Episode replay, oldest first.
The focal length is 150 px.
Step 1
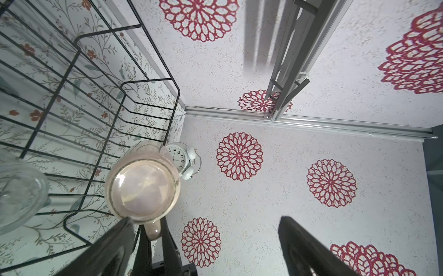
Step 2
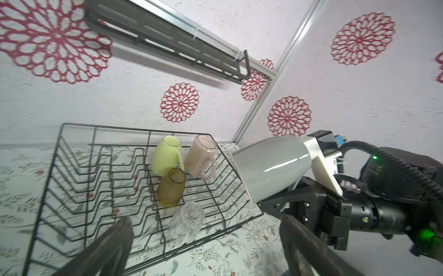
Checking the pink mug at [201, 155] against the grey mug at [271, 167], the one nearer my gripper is the grey mug.
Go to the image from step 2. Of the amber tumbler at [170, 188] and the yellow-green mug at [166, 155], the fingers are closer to the amber tumbler.
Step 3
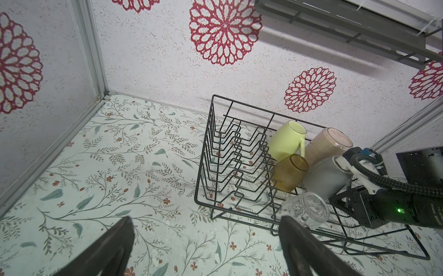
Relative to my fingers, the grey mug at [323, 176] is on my right.
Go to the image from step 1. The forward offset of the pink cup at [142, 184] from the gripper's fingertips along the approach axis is 0.079 metres.
